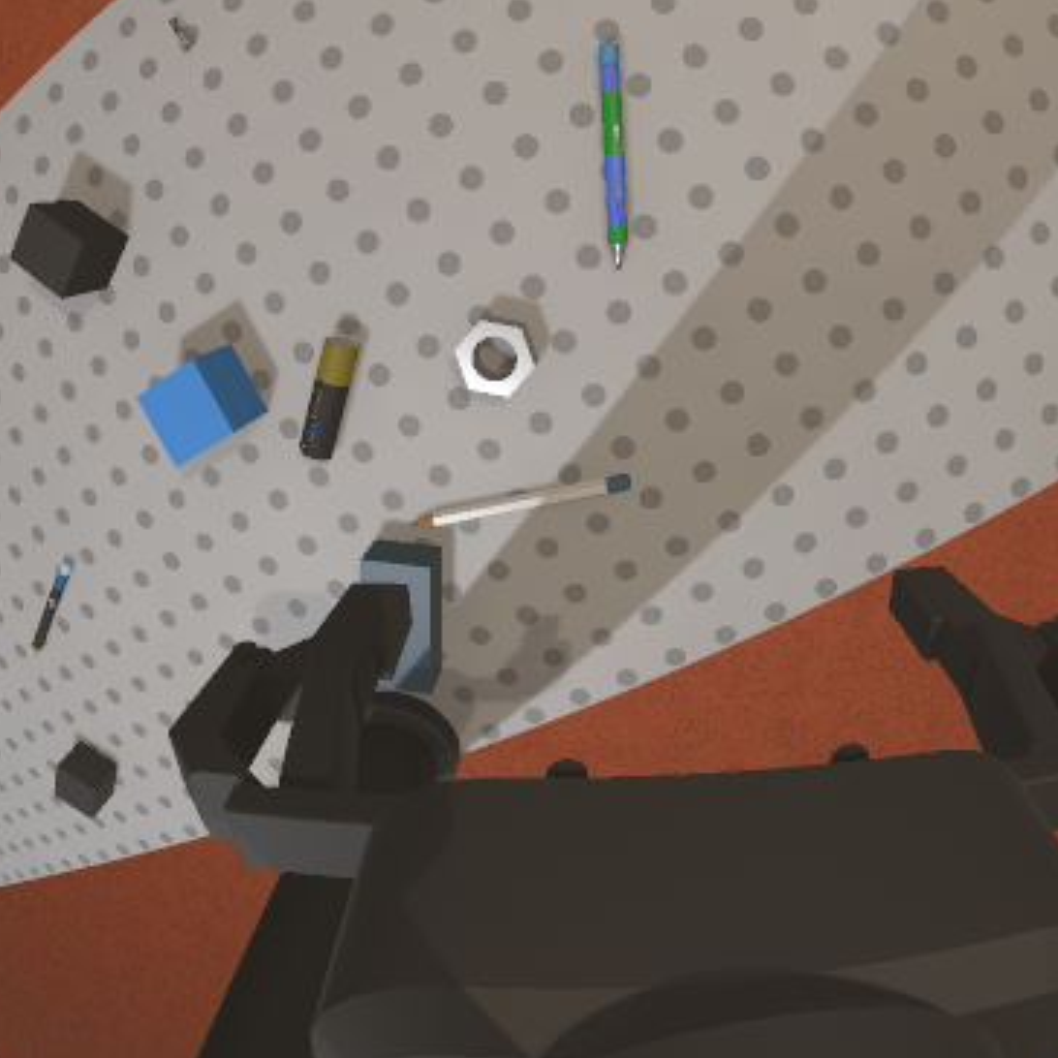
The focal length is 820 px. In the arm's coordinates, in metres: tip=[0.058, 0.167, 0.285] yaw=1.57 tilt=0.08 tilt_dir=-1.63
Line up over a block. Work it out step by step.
Block: pixel (425, 606)
Spot straight below the gripper: (644, 341)
Gap right in the image ~ -0.127 m
Gap up in the image ~ -0.151 m
Image right, in the arm's axes = (cos(yaw), sin(yaw)) = (cos(1.57), sin(1.57)) = (0.001, 1.000)
Image up, in the arm's axes = (-sin(yaw), cos(yaw)) = (-1.000, 0.001)
Move = gap right * image right + gap up * image up = -0.127 * (0.001, 1.000) + (-0.151) * (-1.000, 0.001) = (0.151, -0.127) m
New position = tip + move = (0.058, 0.167) + (0.151, -0.127) = (0.209, 0.040) m
Distance to move = sqrt(0.151**2 + (-0.127)**2) = 0.197 m
Lined up before the move (within 0.02 m)? 0.197 >= 0.02, so no
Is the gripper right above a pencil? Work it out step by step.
Pencil: pixel (527, 501)
Spot straight below the gripper: (644, 341)
Gap right in the image ~ -0.067 m
Gap up in the image ~ -0.091 m
Image right, in the arm's axes = (cos(yaw), sin(yaw)) = (cos(1.57), sin(1.57)) = (0.001, 1.000)
Image up, in the arm's axes = (-sin(yaw), cos(yaw)) = (-1.000, 0.001)
Move = gap right * image right + gap up * image up = -0.067 * (0.001, 1.000) + (-0.091) * (-1.000, 0.001) = (0.091, -0.067) m
New position = tip + move = (0.058, 0.167) + (0.091, -0.067) = (0.149, 0.100) m
Distance to move = sqrt(0.091**2 + (-0.067)**2) = 0.113 m
Lined up (within 0.02 m)? 0.113 >= 0.02, so no
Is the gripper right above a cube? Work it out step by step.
Cube: pixel (202, 402)
Spot straight below the gripper: (644, 341)
Gap right in the image ~ -0.245 m
Gap up in the image ~ -0.022 m
Image right, in the arm's axes = (cos(yaw), sin(yaw)) = (cos(1.57), sin(1.57)) = (0.001, 1.000)
Image up, in the arm's axes = (-sin(yaw), cos(yaw)) = (-1.000, 0.001)
Move = gap right * image right + gap up * image up = -0.245 * (0.001, 1.000) + (-0.022) * (-1.000, 0.001) = (0.022, -0.245) m
New position = tip + move = (0.058, 0.167) + (0.022, -0.245) = (0.080, -0.078) m
Distance to move = sqrt(0.022**2 + (-0.245)**2) = 0.246 m
Lined up (within 0.02 m)? 0.246 >= 0.02, so no
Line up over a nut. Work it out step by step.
Nut: pixel (481, 370)
Spot straight below the gripper: (644, 341)
Gap right in the image ~ -0.090 m
Gap up in the image ~ -0.014 m
Image right, in the arm's axes = (cos(yaw), sin(yaw)) = (cos(1.57), sin(1.57)) = (0.001, 1.000)
Image up, in the arm's axes = (-sin(yaw), cos(yaw)) = (-1.000, 0.001)
Move = gap right * image right + gap up * image up = -0.090 * (0.001, 1.000) + (-0.014) * (-1.000, 0.001) = (0.014, -0.090) m
New position = tip + move = (0.058, 0.167) + (0.014, -0.090) = (0.072, 0.077) m
Distance to move = sqrt(0.014**2 + (-0.090)**2) = 0.091 m
Lined up before the move (within 0.02 m)? 0.091 >= 0.02, so no
